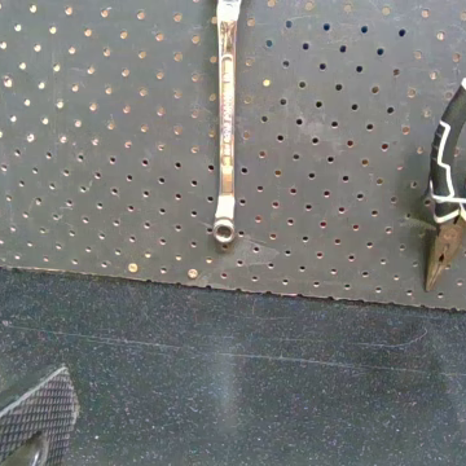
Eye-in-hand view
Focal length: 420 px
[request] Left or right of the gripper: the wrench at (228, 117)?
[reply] Left
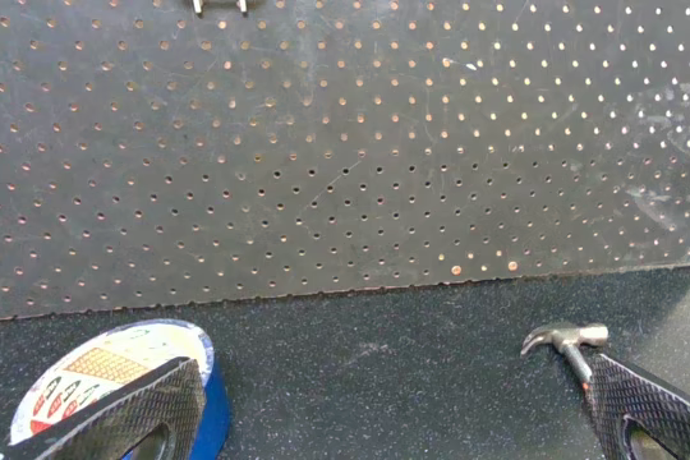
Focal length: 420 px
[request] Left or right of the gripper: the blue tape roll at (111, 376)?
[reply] Left
